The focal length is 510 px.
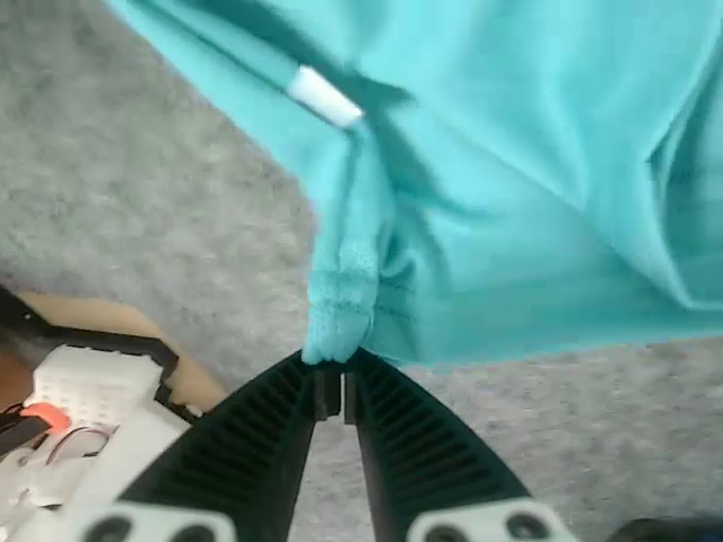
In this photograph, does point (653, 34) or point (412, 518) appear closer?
point (412, 518)

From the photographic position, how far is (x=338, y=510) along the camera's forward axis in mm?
269

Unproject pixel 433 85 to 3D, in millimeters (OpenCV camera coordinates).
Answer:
(15, -45, 123)

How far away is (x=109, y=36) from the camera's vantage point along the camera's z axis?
14.0 cm

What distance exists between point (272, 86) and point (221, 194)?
4.6 cm

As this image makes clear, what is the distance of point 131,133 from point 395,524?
0.453 feet

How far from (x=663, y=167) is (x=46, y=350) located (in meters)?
0.258

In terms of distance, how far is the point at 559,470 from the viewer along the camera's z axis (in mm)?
207

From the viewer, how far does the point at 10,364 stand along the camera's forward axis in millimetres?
253

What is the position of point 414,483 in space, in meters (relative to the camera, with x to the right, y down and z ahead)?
(0.007, 0.035, 0.085)

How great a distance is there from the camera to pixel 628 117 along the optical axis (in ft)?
0.376

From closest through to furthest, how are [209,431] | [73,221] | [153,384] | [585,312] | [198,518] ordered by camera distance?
[198,518]
[209,431]
[585,312]
[73,221]
[153,384]

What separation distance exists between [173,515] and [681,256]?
12.4 cm

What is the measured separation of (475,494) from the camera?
83 mm

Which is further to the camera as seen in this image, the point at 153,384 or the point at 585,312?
the point at 153,384

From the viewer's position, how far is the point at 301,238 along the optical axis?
0.167m

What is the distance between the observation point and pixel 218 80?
0.131 metres

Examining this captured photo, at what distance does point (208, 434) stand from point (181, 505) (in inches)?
0.65

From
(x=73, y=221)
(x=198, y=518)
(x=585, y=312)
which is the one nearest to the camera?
(x=198, y=518)

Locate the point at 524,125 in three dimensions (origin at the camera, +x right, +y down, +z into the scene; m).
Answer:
(0.036, -0.035, 0.122)

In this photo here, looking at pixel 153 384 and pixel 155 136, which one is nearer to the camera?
pixel 155 136

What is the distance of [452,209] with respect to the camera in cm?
14.2
